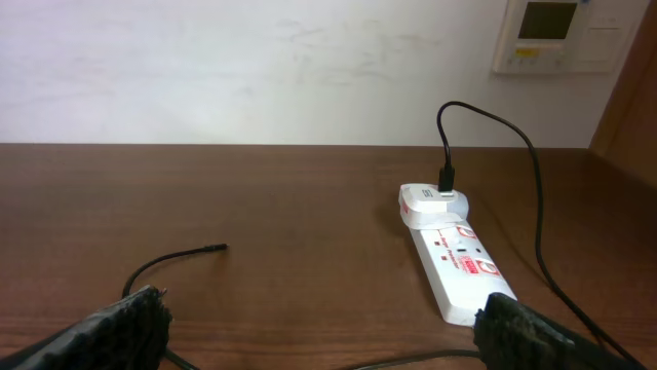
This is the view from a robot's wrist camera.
- the spot at pixel (538,289) z-depth (cm): 32.8
- the spot at pixel (129,210) observed depth (cm): 42.7
- the spot at pixel (39,306) depth estimate (cm): 29.4
- distant one of the spot at pixel (607,167), the spot at pixel (246,244): spot at pixel (607,167)
- the spot at pixel (332,45) compared to the spot at pixel (606,125), nearer: spot at pixel (332,45)
- est. distance the spot at pixel (538,289) to the spot at pixel (129,210) (cm): 47.9
- line length the spot at pixel (246,244) to the spot at pixel (332,45) (cm): 35.0
